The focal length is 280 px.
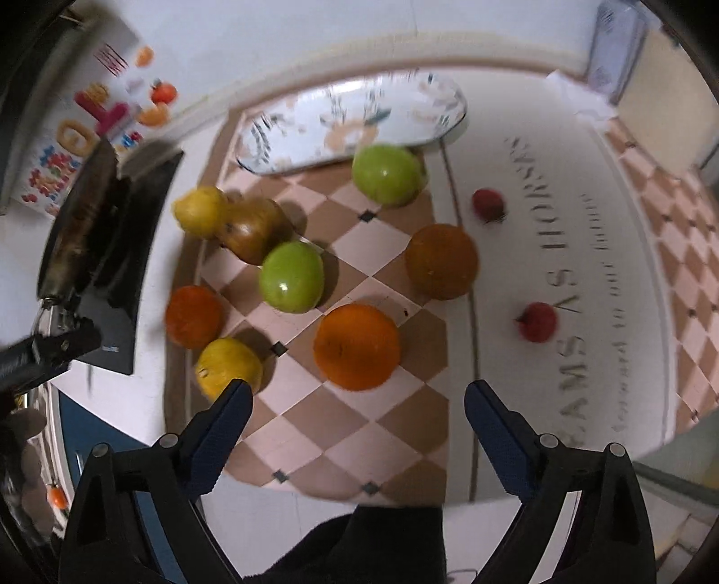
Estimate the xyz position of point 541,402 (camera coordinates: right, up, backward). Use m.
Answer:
(0.139, -0.074, -0.167)

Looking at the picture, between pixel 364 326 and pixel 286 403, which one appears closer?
pixel 364 326

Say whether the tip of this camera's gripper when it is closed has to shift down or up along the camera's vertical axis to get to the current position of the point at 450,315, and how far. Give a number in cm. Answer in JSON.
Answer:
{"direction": "up", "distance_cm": 2.9}

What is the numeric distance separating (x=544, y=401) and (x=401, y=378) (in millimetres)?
116

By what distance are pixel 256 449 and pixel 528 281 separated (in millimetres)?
271

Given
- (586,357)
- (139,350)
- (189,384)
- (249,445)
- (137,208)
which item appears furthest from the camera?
(137,208)

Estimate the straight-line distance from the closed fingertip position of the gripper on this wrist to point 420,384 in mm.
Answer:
82

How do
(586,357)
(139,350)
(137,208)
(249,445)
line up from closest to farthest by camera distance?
(586,357) → (249,445) → (139,350) → (137,208)

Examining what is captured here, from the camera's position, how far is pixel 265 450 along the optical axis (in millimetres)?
208

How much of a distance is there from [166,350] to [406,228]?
0.948 feet

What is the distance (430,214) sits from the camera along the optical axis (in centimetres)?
22.8

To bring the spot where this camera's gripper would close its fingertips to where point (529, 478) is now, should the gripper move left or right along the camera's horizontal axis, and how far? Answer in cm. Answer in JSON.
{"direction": "right", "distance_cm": 4.6}

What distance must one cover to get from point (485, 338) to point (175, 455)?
0.656ft

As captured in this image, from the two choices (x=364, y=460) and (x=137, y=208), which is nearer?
(x=364, y=460)

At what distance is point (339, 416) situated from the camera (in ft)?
0.66

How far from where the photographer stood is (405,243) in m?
0.23

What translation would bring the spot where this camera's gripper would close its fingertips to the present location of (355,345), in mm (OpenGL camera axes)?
(-2, 11, -49)

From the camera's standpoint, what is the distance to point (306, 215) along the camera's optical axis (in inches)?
10.19

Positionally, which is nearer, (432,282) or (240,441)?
(432,282)

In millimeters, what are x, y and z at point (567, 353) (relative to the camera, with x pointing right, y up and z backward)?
(165, -38, -170)

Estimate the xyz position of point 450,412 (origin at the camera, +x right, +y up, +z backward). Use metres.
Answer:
(0.068, -0.078, -0.184)

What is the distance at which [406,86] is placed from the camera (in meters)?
0.26

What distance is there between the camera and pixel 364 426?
196 millimetres

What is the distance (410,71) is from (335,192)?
0.848ft

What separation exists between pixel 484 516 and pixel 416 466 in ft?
2.67

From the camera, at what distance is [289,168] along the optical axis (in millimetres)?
267

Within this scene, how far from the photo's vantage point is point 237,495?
842 mm
